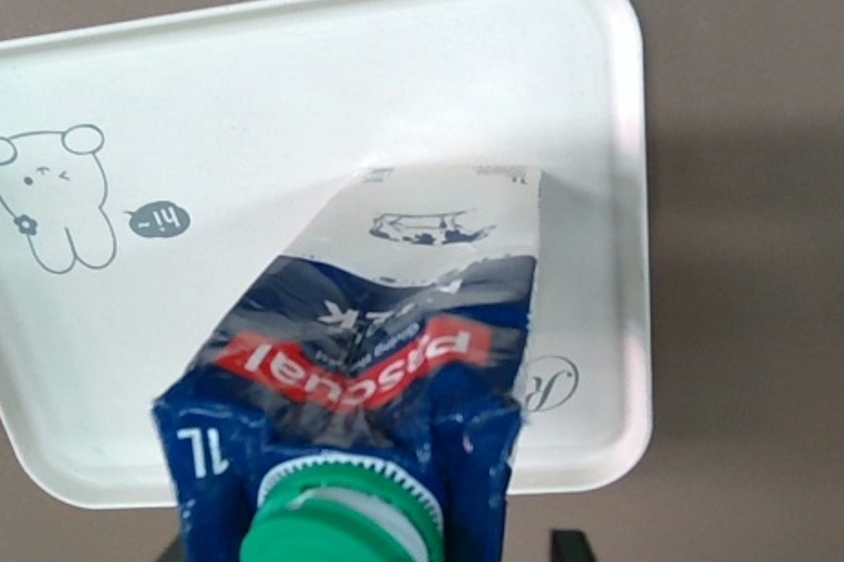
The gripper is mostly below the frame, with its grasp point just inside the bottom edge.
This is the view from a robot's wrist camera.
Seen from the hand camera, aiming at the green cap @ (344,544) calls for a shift up.
